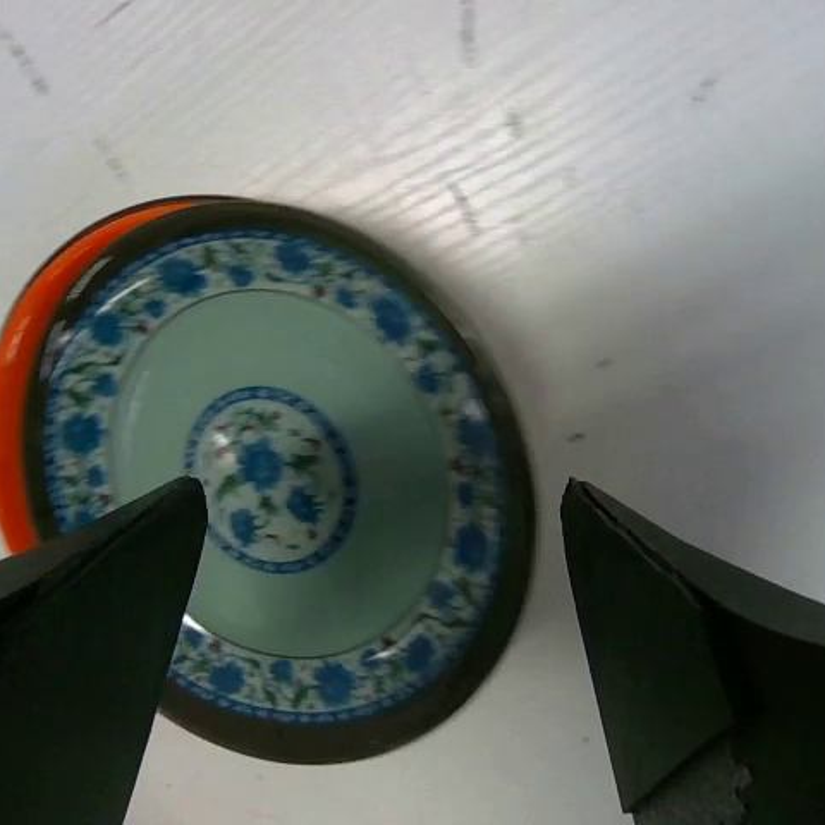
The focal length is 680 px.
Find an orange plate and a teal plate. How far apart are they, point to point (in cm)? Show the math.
Orange plate: at (19, 387), depth ~ 19.4 cm
Teal plate: at (291, 516), depth ~ 19.1 cm
Offset in the image plane ~ 8.8 cm
Depth offset = 19.4 - 19.1 = 0.3 cm
Distance = sqrt(offset in the image plane**2 + depth offset**2) = sqrt(8.8**2 + 0.3**2) = 8.8 cm
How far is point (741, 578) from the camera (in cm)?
9.2
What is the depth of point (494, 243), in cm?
17.9
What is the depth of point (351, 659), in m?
0.191
